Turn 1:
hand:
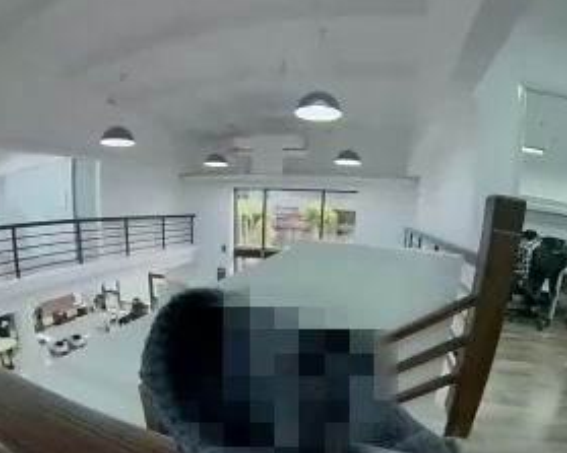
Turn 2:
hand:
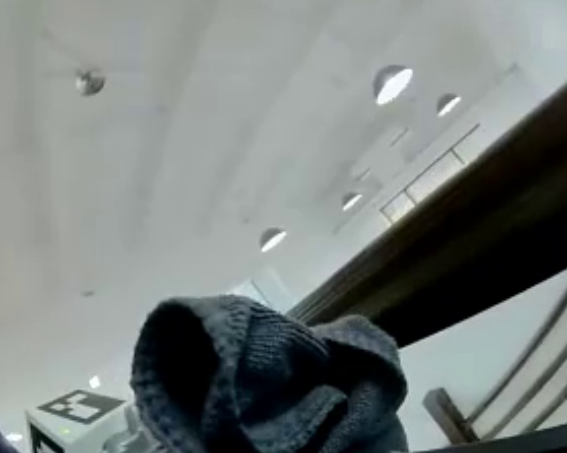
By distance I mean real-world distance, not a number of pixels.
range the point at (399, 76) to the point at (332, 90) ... 1.23 m
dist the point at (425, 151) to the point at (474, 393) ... 6.21 m
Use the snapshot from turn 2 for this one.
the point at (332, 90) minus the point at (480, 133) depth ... -1.66 m
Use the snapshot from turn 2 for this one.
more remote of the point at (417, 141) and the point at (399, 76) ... the point at (417, 141)
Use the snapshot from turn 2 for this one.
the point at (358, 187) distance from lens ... 6.73 m
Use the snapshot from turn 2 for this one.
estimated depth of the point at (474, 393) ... 1.57 m
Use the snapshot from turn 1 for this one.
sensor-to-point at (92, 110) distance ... 4.87 m
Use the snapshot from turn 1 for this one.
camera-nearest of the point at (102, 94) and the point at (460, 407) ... the point at (460, 407)
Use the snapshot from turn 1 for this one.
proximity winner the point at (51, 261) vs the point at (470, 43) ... the point at (470, 43)
